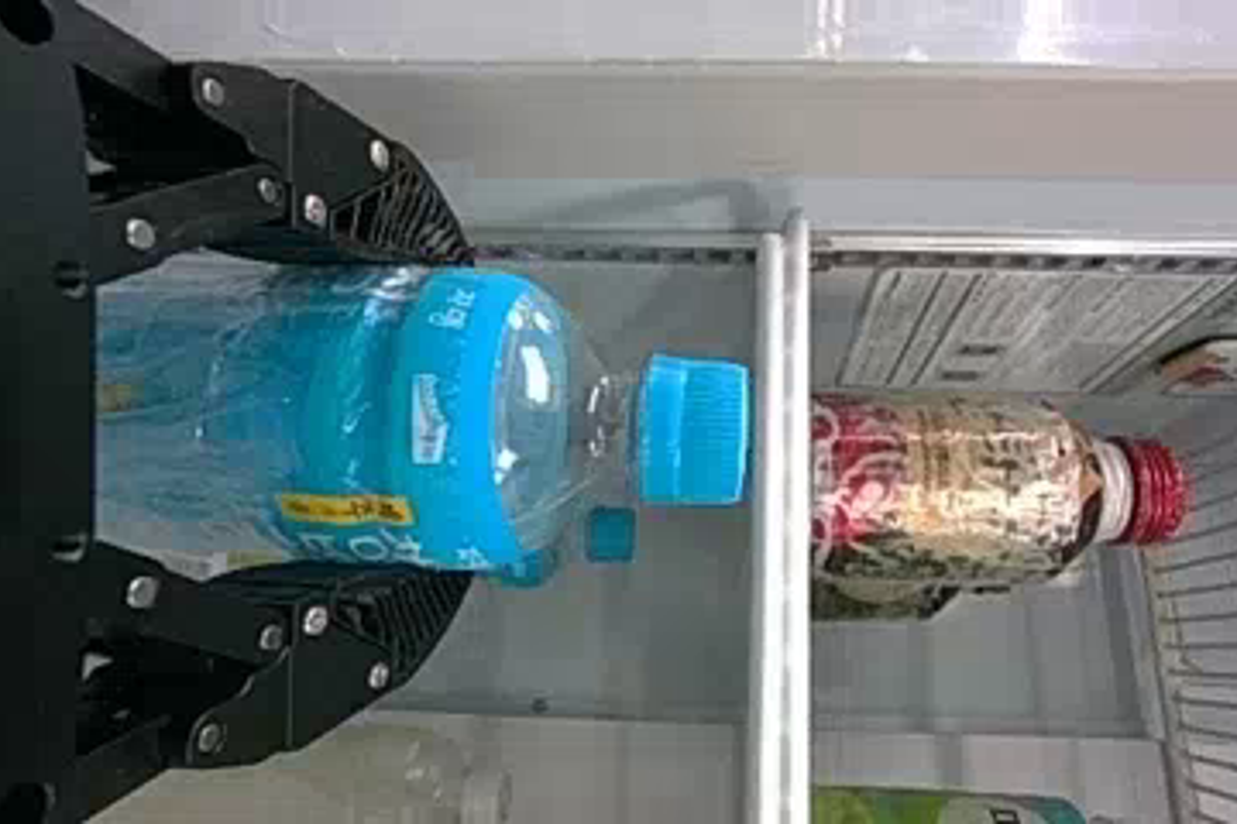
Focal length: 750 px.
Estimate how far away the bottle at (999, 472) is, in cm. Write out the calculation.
Actual size: about 6.2 cm
Endpoints: (999, 399), (999, 588)
Apparent size = 588 - 399 = 189 px
Depth = focal length * actual size / apparent size = 750 * 6.2 / 189 = 24.6 cm
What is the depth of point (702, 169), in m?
0.241
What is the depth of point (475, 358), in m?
0.147
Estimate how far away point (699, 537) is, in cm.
56.2
